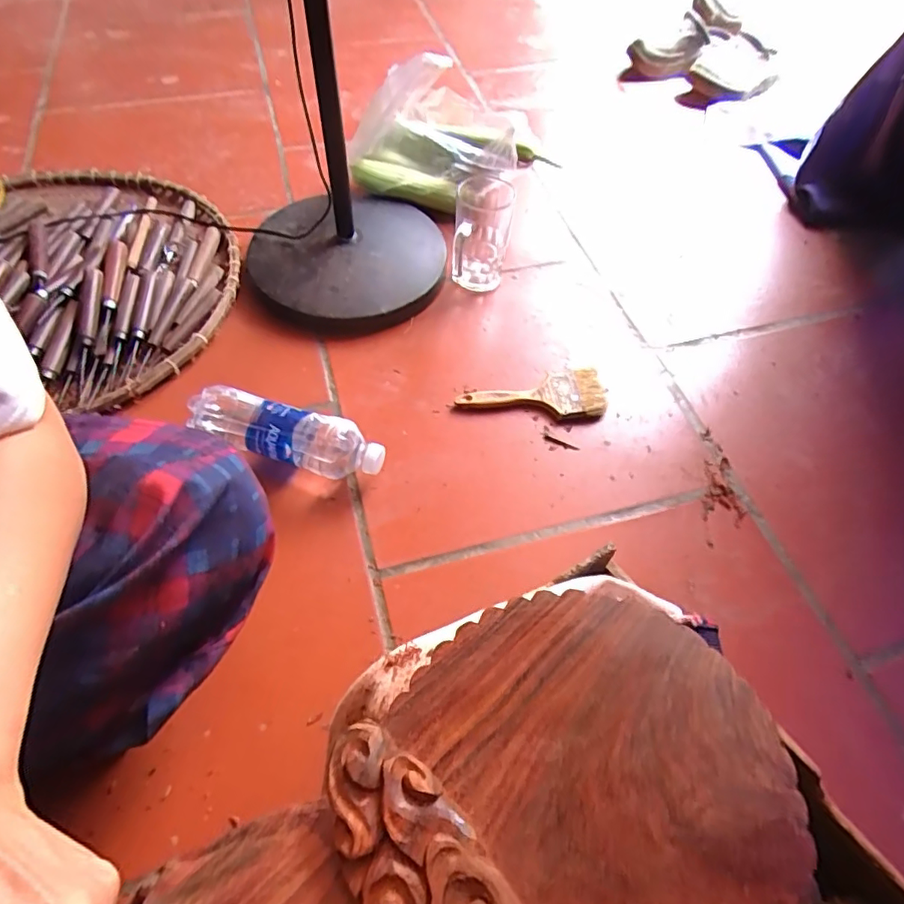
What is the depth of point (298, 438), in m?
0.565
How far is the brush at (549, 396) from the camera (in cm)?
66.4
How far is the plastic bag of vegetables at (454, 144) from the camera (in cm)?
80.8
